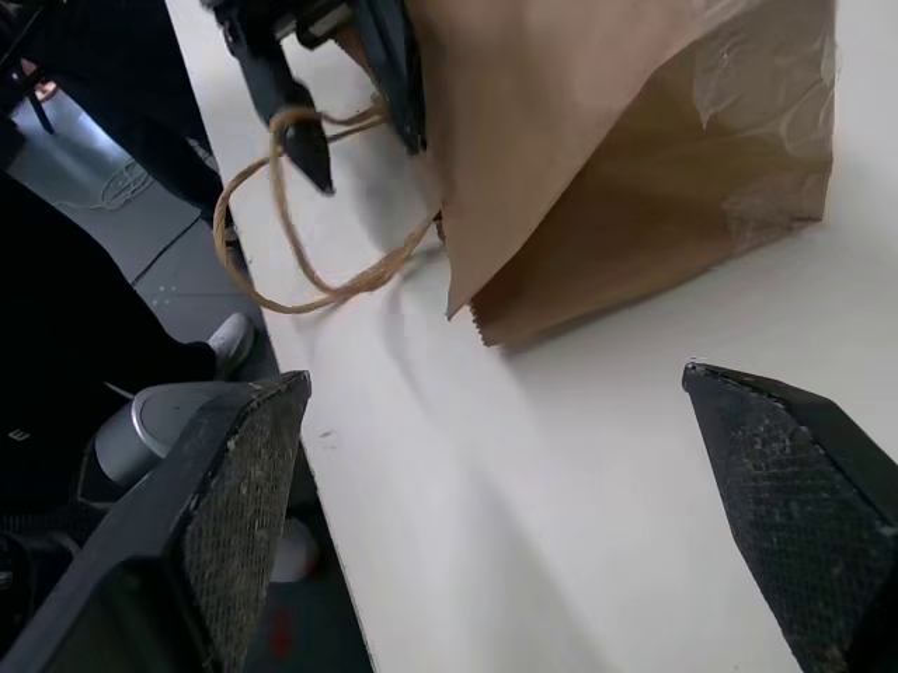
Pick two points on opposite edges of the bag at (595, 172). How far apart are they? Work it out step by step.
Real span ≈ 12.9 cm
Edge pixels: (432, 172), (829, 172)
Span in pixels = 829 - 432 = 397 px
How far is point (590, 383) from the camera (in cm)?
18.8
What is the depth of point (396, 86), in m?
0.190
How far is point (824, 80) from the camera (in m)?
0.147
